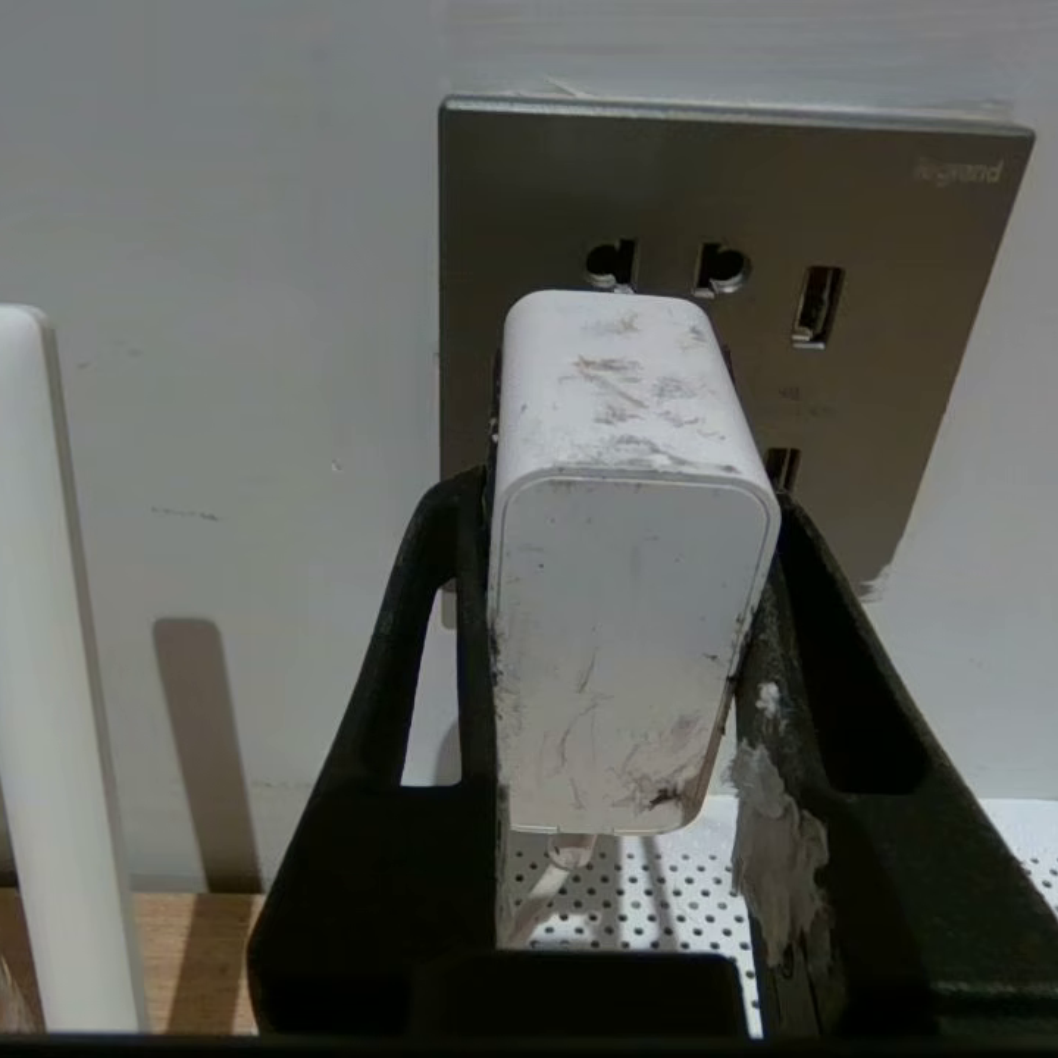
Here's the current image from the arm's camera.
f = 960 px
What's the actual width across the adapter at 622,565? approximately 29 mm
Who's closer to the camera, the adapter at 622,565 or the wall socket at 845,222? the adapter
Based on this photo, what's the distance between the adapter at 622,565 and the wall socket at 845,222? approximately 86 mm
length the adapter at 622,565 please approximately 71 mm
